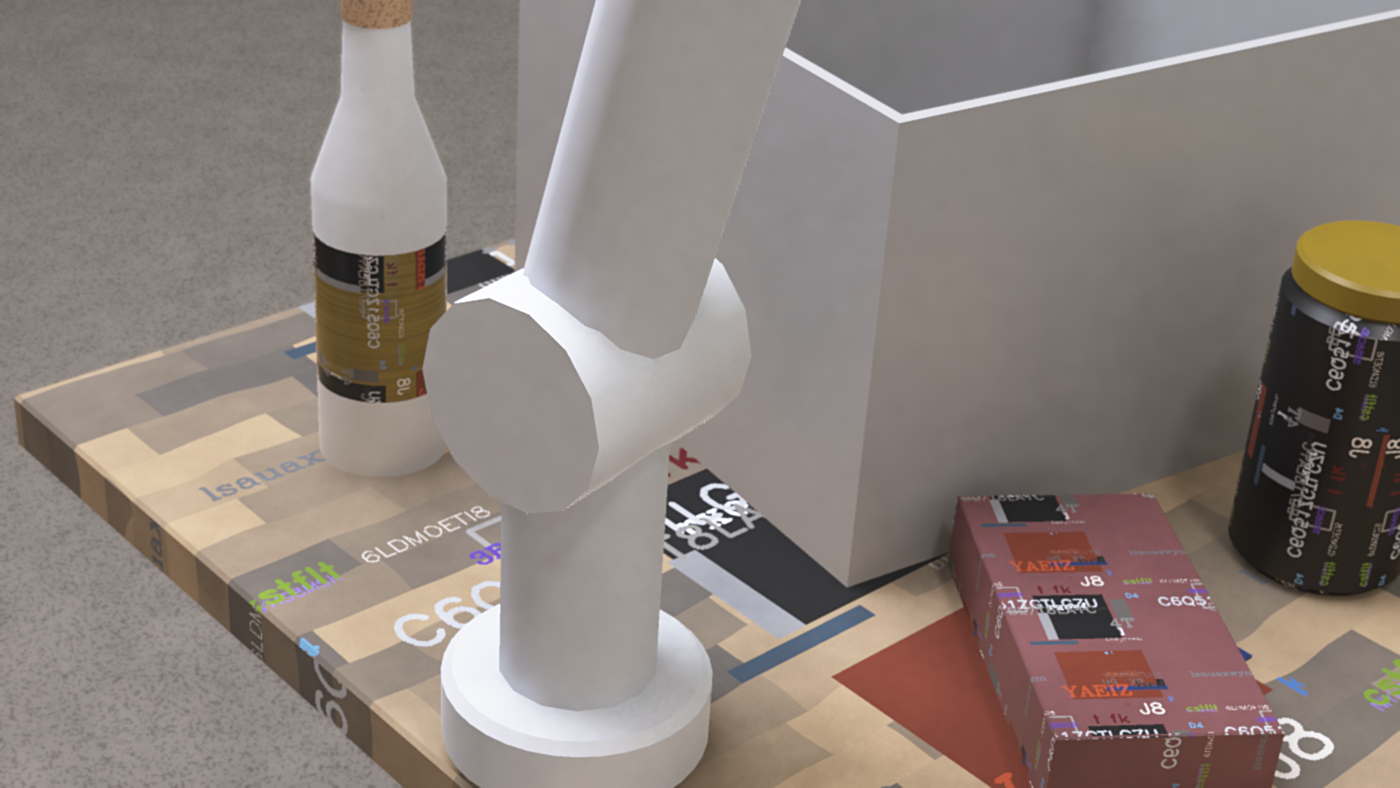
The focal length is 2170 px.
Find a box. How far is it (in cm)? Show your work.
Location: (1107, 646)
Opposite edges: (994, 687), (1213, 604)
Apparent size = √((1213 − 994)² + (687 − 604)²) = 234 px
Physical size ≈ 9.7 cm
Distance from the camera = focal length × physical size ÷ apparent size = 2170 × 9.7 ÷ 234 = 90.0 cm
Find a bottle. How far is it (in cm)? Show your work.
Location: (377, 253)
Opposite edges: (312, 238), (446, 238)
Apparent size = 446 − 312 = 134 px
Physical size ≈ 5.9 cm
Distance from the camera = focal length × physical size ÷ apparent size = 2170 × 5.9 ÷ 134 = 95.5 cm
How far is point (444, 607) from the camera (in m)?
0.923
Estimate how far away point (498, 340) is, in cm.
73.2
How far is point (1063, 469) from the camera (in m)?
1.002
